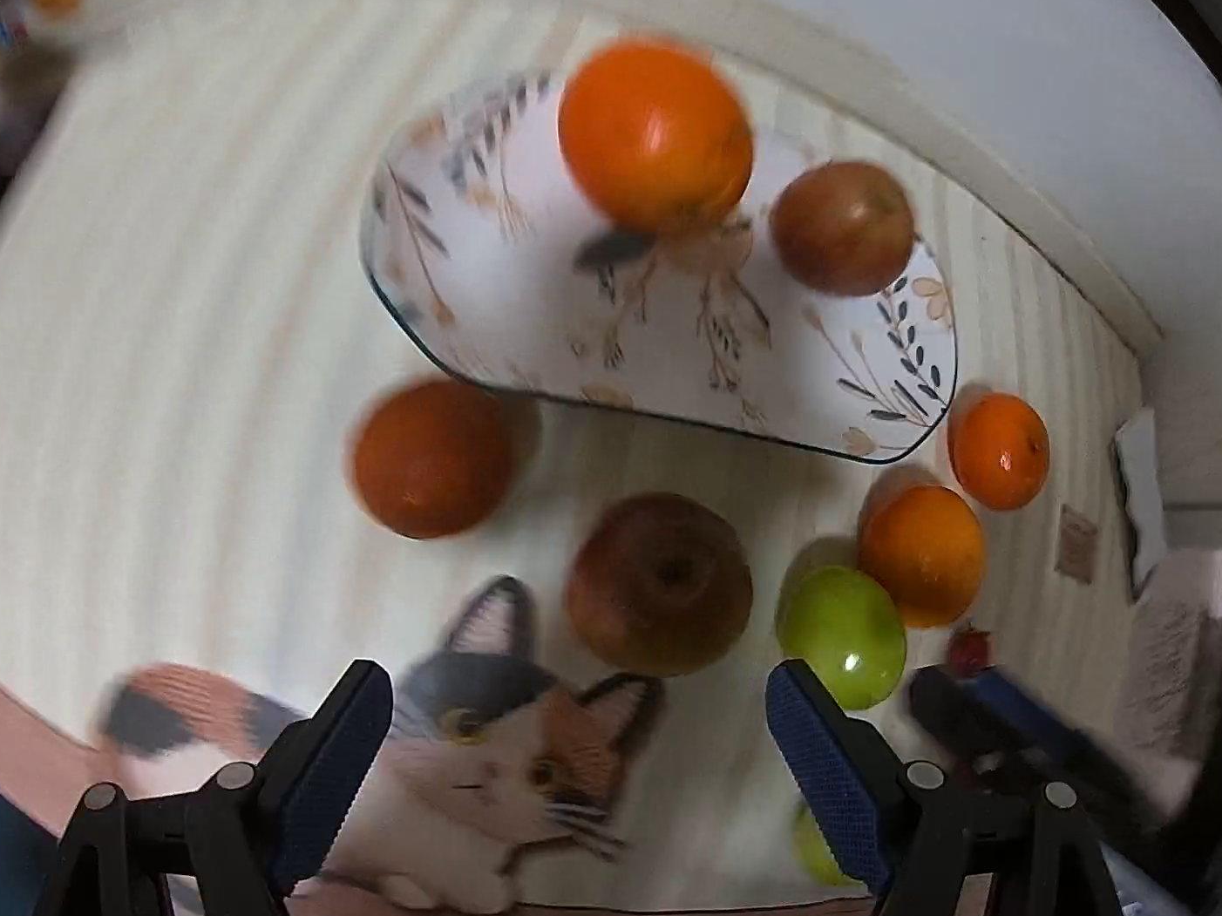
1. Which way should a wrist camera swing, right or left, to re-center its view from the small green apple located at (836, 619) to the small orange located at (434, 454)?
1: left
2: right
1
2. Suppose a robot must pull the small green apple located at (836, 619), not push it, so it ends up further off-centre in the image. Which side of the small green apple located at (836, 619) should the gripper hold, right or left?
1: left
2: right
2
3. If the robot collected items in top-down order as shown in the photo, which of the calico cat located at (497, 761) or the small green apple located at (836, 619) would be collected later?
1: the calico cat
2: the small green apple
1
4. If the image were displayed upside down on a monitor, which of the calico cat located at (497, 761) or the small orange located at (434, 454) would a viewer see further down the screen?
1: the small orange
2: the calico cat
1
